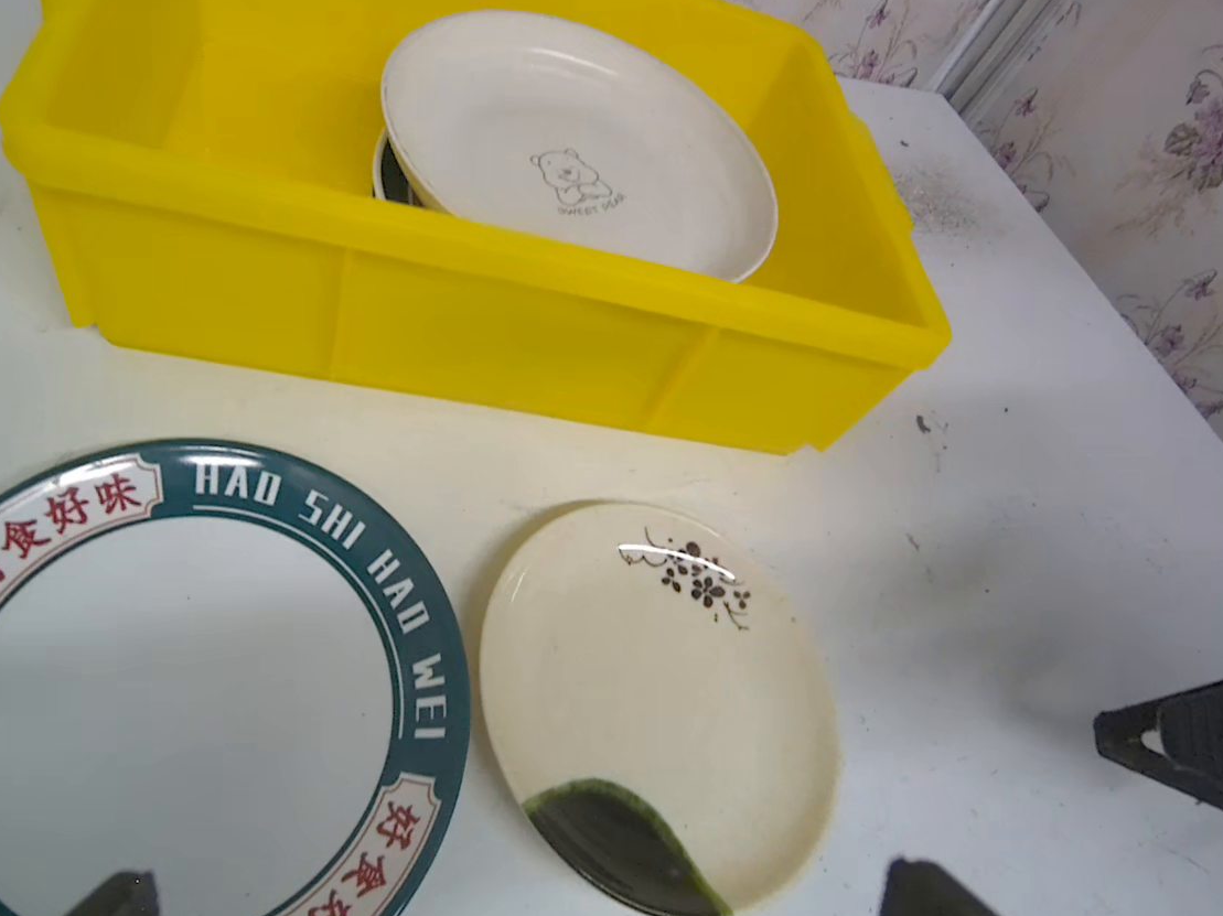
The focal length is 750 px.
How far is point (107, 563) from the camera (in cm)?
25.7
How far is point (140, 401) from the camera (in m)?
0.300
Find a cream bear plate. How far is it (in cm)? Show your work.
Position in the image: (571, 133)
Endpoints: (380, 88), (771, 179)
Apparent size = √((771 − 380)² + (179 − 88)²) = 401 px
True size ≈ 20.2 cm
Depth = focal length × true size / apparent size = 750 × 20.2 / 401 = 37.8 cm
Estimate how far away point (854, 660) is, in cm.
34.3
